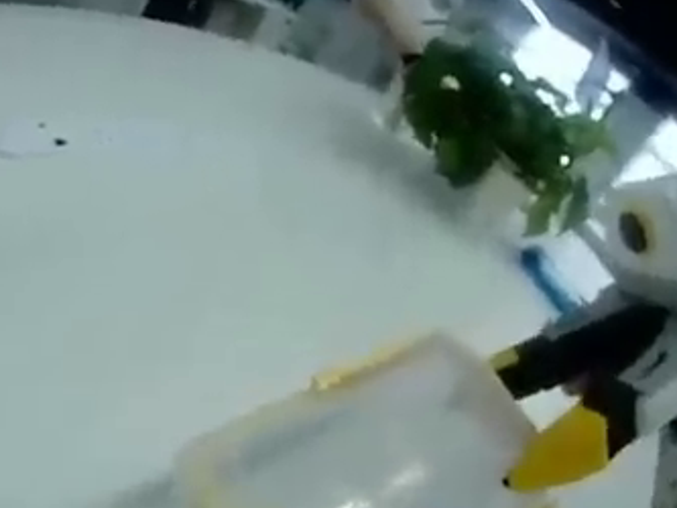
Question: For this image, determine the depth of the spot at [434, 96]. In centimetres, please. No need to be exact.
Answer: 61 centimetres

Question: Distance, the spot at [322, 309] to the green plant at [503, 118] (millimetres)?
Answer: 409 millimetres

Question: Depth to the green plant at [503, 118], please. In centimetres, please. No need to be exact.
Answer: 54 centimetres

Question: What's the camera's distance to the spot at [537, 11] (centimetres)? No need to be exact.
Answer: 463 centimetres

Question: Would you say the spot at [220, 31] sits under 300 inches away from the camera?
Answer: yes

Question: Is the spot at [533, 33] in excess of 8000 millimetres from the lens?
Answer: no

